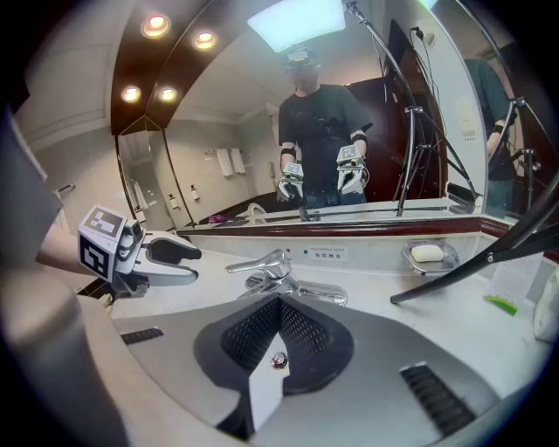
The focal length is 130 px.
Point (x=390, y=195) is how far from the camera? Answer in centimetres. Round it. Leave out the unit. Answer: 81
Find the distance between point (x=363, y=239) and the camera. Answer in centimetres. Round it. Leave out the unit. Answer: 25
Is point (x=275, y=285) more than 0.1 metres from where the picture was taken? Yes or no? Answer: yes
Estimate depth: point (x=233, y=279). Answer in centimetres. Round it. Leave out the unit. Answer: 40
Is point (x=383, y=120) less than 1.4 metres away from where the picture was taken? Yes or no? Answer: yes
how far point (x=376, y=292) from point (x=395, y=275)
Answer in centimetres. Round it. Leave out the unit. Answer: 7
